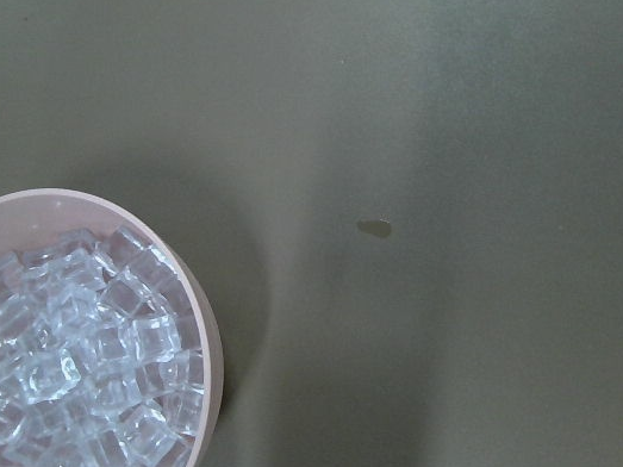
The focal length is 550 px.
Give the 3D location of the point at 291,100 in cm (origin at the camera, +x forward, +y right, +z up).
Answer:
(37.6, -1.4, 9.0)

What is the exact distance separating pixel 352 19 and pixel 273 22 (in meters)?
0.055

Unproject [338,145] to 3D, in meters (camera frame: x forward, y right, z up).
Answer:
(0.364, 0.018, 0.057)

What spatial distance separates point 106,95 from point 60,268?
0.148 meters

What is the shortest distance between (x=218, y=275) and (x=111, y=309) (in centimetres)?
7.5

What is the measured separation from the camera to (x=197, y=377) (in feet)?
1.004

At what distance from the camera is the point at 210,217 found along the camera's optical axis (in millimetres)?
375

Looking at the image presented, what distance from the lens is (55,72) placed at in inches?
16.54

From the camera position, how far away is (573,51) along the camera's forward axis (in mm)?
343

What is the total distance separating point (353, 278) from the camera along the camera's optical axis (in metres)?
0.348

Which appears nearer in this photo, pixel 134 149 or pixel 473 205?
pixel 473 205

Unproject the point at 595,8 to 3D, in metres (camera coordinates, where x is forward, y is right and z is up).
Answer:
(0.345, 0.173, 0.137)

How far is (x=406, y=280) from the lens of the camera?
1.120ft

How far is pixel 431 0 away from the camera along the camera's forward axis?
1.205ft

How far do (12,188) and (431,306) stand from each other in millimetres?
319

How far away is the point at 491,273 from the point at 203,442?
0.191 m

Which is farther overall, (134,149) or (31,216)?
(134,149)

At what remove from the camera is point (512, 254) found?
1.088 feet

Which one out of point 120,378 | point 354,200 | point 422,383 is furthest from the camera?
point 354,200

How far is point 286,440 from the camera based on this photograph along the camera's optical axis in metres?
0.340

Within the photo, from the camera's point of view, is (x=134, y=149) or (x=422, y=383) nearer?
(x=422, y=383)

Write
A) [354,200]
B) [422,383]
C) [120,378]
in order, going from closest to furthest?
[120,378] → [422,383] → [354,200]
